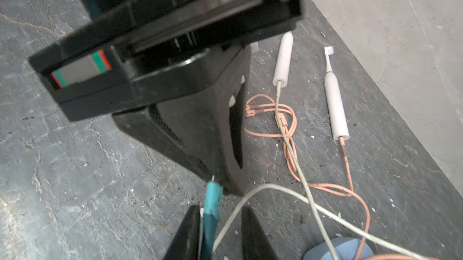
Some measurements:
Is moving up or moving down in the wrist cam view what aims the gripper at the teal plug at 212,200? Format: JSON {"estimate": "up"}
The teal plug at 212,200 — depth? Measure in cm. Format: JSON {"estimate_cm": 8.7}
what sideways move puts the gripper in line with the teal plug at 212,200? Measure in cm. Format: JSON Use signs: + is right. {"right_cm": -0.6}
